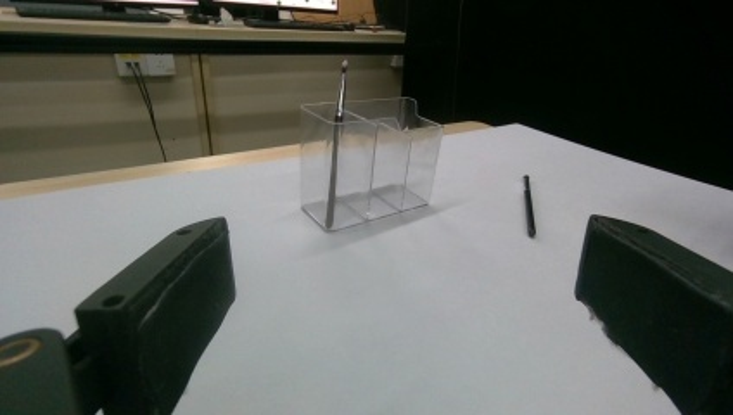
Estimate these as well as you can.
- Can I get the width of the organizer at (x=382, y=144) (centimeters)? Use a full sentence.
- The organizer at (x=382, y=144) has a width of 13.3 centimeters.
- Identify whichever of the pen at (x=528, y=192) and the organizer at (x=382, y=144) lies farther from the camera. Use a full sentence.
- Between the pen at (x=528, y=192) and the organizer at (x=382, y=144), the one lying at greater depth is the pen.
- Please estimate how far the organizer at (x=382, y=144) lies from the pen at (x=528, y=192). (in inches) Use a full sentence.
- A straight line from the organizer at (x=382, y=144) to the pen at (x=528, y=192) would be 8.3 inches long.
